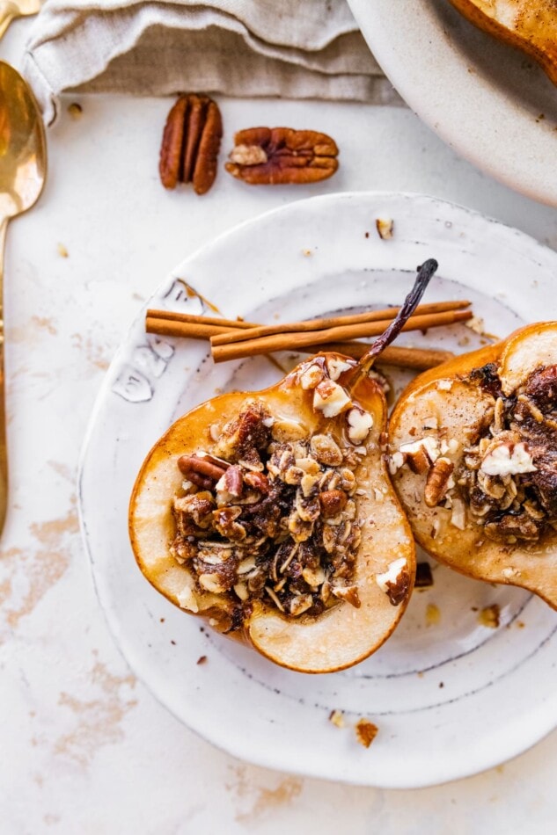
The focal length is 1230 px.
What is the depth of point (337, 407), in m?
0.329
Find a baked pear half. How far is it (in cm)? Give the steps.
Pixel: (280, 517)
Endpoints: (245, 395), (325, 670)
Size in pixels = √((325 - 245)² + (670 - 395)²) = 286 px
True size ≈ 7.7 cm
Depth = focal length × true size / size in pixels = 1230 × 7.7 / 286 = 33.1 cm
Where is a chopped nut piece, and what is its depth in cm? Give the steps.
Pixel: (508, 461)
Endpoints: (480, 465), (532, 459)
Size in pixels = √((532 - 480)² + (465 - 459)²) = 52 px
True size ≈ 1.4 cm
Depth = focal length × true size / size in pixels = 1230 × 1.4 / 52 = 33.1 cm
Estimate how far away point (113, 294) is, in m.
0.387
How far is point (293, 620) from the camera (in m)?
0.331
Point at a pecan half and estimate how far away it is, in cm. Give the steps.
Pixel: (282, 156)
Endpoints: (229, 156), (336, 156)
Size in pixels = 336 - 229 = 107 px
True size ≈ 3.3 cm
Depth = focal length × true size / size in pixels = 1230 × 3.3 / 107 = 37.9 cm
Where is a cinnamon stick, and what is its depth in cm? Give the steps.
Pixel: (326, 335)
Endpoints: (211, 351), (472, 314)
Size in pixels = √((472 - 211)² + (351 - 314)²) = 264 px
True size ≈ 7.8 cm
Depth = focal length × true size / size in pixels = 1230 × 7.8 / 264 = 36.3 cm
